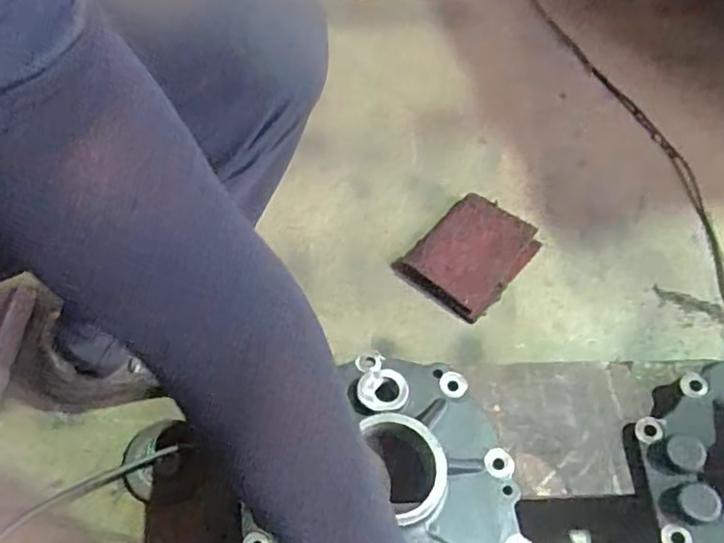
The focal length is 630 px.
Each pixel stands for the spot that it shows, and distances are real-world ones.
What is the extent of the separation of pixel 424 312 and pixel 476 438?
249mm

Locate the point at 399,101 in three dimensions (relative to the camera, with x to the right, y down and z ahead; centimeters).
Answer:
(5.7, -25.9, 96.3)

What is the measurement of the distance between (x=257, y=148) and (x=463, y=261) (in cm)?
45.6

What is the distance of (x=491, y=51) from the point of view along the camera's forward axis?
38.99 inches

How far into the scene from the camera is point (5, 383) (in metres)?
0.697

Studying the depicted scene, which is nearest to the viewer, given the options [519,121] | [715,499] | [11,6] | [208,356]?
[11,6]

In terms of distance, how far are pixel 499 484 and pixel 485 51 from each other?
0.699 metres

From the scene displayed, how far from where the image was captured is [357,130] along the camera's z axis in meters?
0.929

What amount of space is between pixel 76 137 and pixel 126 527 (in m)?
0.537

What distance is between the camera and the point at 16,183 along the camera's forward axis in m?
0.218

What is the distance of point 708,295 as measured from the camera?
810 millimetres

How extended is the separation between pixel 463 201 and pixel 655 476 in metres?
0.427

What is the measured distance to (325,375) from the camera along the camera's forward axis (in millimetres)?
329

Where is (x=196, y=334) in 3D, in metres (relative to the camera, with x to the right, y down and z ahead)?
(-0.080, 0.031, 0.301)

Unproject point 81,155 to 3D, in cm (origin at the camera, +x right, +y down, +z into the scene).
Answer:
(-10.3, -4.3, 22.5)

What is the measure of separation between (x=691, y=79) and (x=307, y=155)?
0.623 metres

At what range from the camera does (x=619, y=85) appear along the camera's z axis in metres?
1.011

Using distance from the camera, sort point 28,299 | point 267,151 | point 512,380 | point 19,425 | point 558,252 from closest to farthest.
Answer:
1. point 267,151
2. point 512,380
3. point 19,425
4. point 28,299
5. point 558,252

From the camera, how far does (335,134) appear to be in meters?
0.919

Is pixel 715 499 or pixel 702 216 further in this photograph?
pixel 702 216

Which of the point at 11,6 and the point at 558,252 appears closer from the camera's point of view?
the point at 11,6

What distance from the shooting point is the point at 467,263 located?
798 millimetres

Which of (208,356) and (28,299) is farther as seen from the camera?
(28,299)
